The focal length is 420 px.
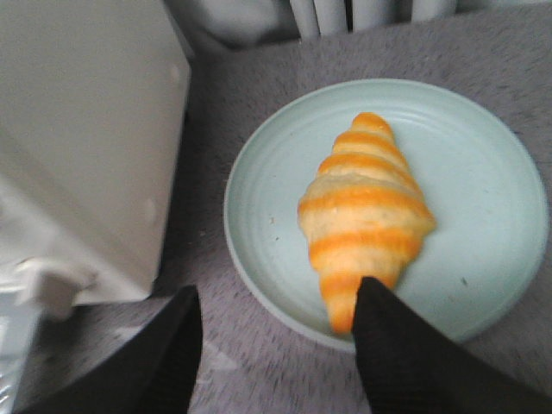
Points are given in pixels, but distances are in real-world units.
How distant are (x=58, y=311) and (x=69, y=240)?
0.050 metres

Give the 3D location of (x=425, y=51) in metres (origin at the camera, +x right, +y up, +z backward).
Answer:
(0.129, 0.130, -0.376)

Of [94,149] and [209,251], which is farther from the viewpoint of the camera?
[209,251]

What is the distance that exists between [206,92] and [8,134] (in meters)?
0.255

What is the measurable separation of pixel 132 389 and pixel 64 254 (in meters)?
0.159

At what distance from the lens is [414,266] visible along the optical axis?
10.53 inches

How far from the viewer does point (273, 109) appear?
0.370 metres

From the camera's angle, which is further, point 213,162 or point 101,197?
point 213,162

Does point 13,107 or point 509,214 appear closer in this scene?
point 13,107

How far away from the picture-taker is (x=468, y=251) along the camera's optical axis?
10.47 inches

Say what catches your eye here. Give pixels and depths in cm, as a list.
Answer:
- bread [366,216]: 24.9 cm
- teal plate [259,216]: 30.4 cm

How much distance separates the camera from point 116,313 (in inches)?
11.40

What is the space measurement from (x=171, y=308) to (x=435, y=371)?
0.057 m

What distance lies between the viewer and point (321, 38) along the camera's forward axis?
0.414 meters

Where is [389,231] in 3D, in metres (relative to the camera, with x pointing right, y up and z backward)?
(0.064, -0.019, -0.246)

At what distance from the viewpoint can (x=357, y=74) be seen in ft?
1.231

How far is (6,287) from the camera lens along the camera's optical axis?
0.759 feet

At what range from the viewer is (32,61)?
0.551ft
